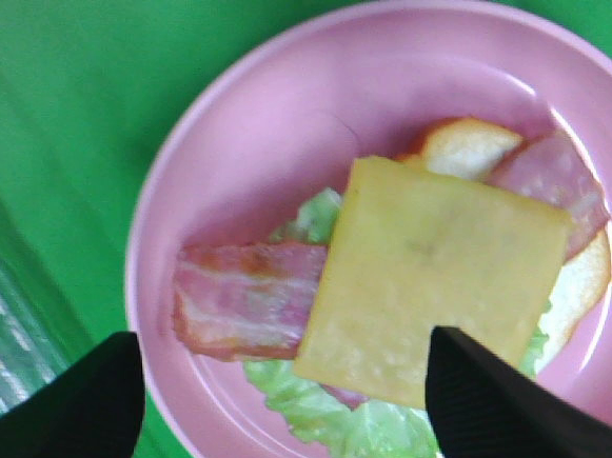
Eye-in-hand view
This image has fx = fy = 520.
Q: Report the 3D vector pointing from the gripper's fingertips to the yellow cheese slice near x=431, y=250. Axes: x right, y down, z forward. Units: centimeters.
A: (5.2, -2.4, 6.2)
